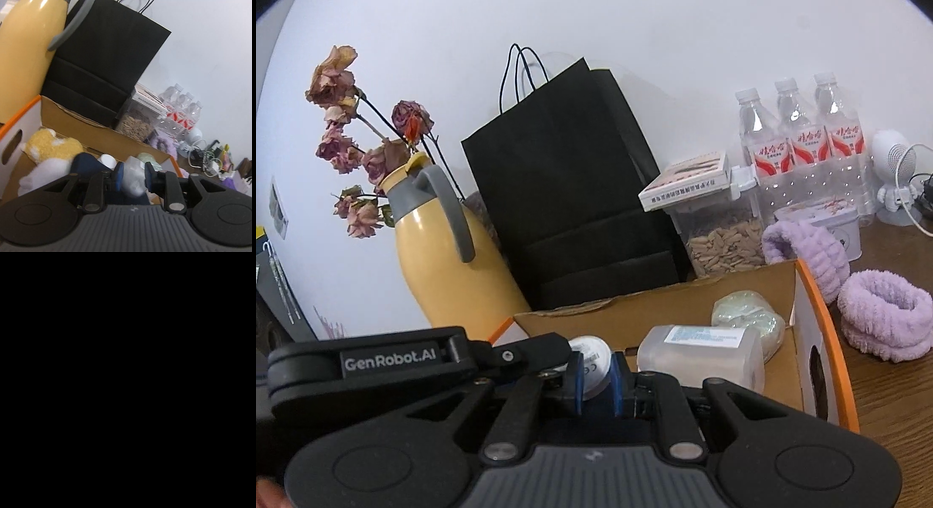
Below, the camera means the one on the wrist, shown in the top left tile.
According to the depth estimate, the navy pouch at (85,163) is 15.9 centimeters from the camera.
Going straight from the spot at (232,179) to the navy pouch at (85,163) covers 64.4 centimeters.
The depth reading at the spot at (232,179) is 48.3 centimeters.
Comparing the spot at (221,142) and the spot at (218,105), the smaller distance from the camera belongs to the spot at (218,105).
